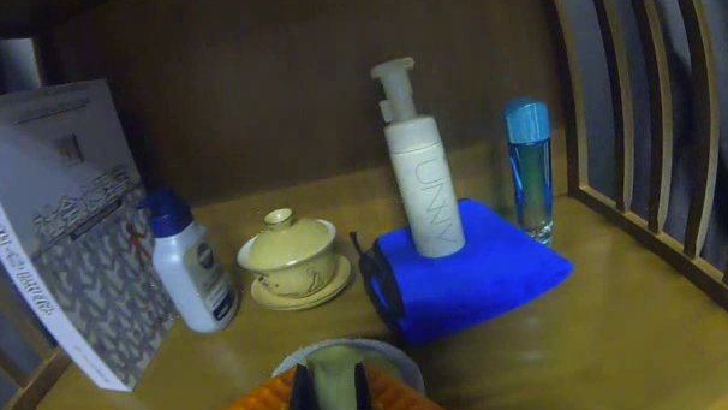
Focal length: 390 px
Input: depth from camera for the white book at (64,227)
No need to be exact. Don't use digits.
Output: Twenty-one centimetres.
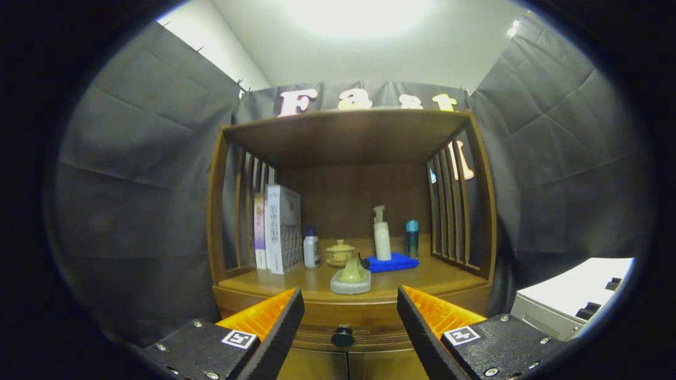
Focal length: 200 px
Input: depth from camera for the counter at (433,276)
No need to be exact. Don't use digits.
Output: Thirty-six centimetres.
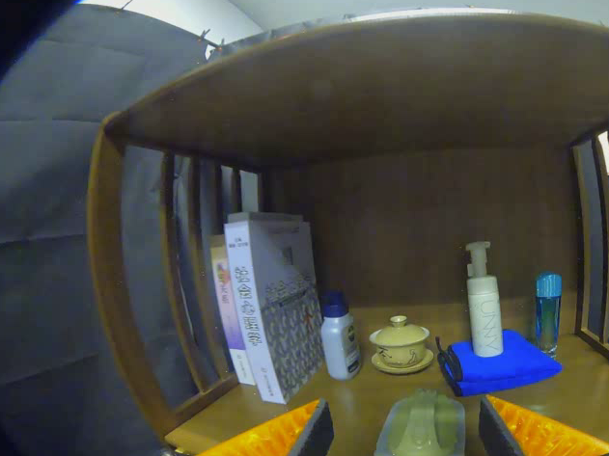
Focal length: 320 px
Input: depth from camera for the soap dish at (421,439)
No need to be exact. Don't use digits.
Output: Seventeen centimetres.
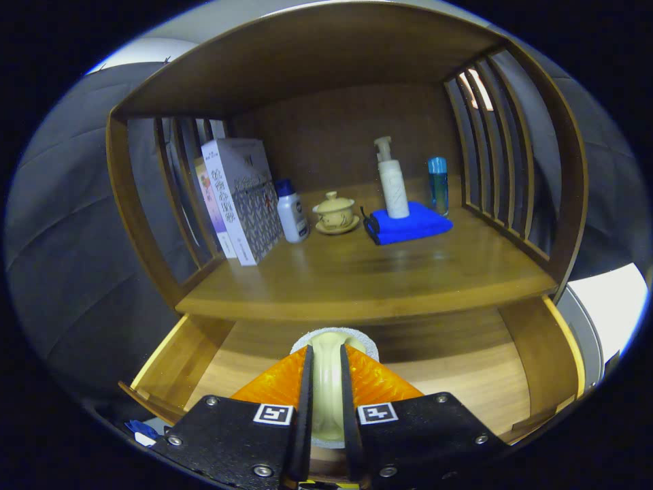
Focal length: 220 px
Input: depth from camera for the pump bottle at (392,180)
No need to be exact. Don't use digits.
Output: Thirty-nine centimetres.
